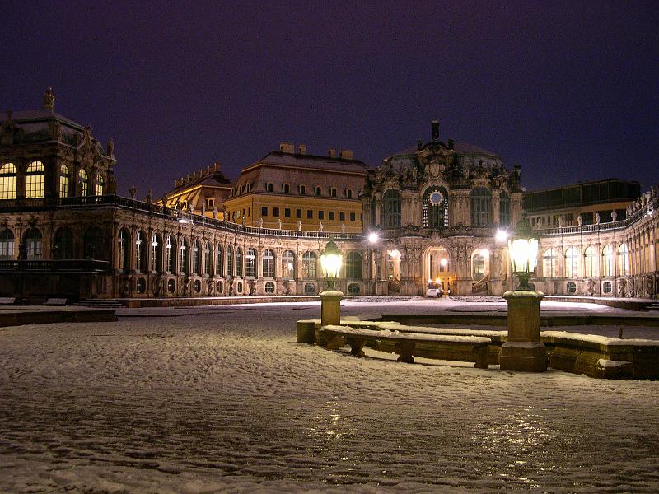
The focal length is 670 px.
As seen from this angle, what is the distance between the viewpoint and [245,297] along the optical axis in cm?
6538

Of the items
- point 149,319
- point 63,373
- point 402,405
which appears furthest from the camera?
point 149,319

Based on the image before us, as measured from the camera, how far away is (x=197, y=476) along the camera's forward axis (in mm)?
7082

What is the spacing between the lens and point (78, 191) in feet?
216

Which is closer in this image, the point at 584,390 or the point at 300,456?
the point at 300,456

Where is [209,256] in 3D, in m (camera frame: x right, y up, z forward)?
(-13.44, -1.06, 75.38)

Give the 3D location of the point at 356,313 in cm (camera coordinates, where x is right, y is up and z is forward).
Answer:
(168, -415, 4206)

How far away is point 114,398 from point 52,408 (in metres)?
1.22

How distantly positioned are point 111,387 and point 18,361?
524 centimetres

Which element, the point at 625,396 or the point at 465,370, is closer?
the point at 625,396

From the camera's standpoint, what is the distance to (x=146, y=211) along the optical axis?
204 ft

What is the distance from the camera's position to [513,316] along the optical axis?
15.9 meters

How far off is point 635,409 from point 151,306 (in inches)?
1769

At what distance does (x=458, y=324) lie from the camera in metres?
32.1

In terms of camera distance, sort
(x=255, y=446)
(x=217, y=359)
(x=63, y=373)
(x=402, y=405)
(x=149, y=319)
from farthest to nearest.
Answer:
(x=149, y=319) > (x=217, y=359) > (x=63, y=373) > (x=402, y=405) > (x=255, y=446)

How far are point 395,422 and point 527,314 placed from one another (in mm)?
7161

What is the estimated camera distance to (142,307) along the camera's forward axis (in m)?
50.1

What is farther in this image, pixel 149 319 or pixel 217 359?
pixel 149 319

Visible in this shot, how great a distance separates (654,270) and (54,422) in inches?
2351

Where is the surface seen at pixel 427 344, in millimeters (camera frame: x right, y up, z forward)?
(2723, -2700, 18594)

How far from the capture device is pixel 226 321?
32.9m

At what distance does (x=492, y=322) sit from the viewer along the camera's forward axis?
31219mm

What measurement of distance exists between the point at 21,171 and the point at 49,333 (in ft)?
147
